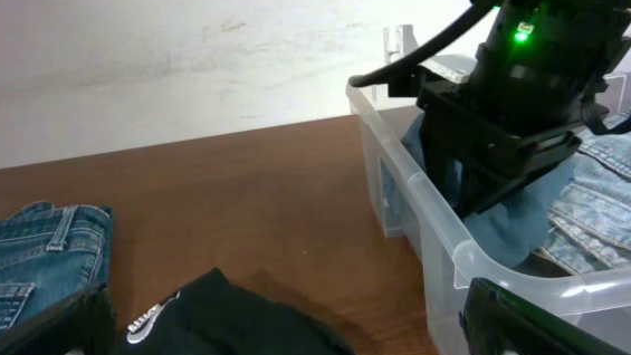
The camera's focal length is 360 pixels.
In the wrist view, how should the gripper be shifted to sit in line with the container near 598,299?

Right by 0.108 m and down by 0.023 m

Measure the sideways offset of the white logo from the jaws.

Left by 0.097 m

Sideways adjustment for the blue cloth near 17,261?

Left by 0.254 m

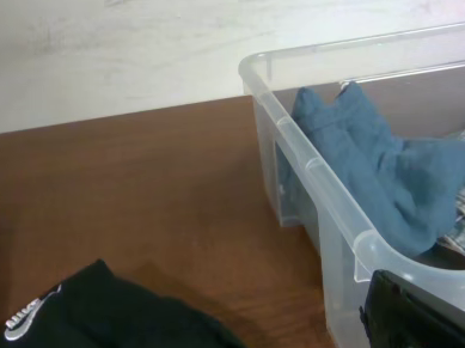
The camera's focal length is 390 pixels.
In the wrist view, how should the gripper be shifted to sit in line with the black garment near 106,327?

Left by 0.046 m and down by 0.127 m

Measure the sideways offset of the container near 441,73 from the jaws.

Right by 0.244 m

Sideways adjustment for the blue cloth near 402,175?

Right by 0.171 m

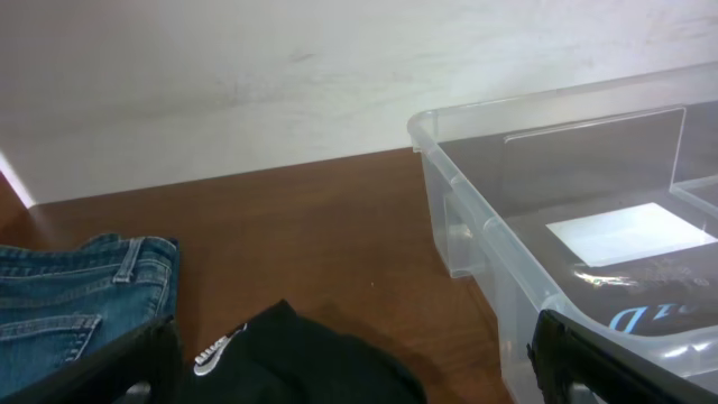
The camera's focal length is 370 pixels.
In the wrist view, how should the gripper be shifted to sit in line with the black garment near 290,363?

Left by 0.046 m and down by 0.127 m

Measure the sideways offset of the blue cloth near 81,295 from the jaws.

Left by 0.255 m

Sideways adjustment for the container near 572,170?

Right by 0.224 m

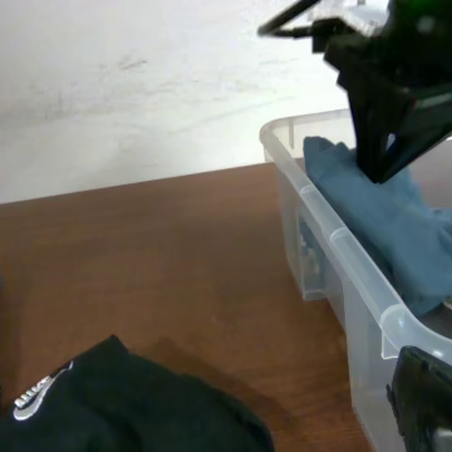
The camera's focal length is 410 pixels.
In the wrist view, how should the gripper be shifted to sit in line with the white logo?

Left by 0.097 m and down by 0.121 m

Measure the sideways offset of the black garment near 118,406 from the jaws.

Left by 0.047 m

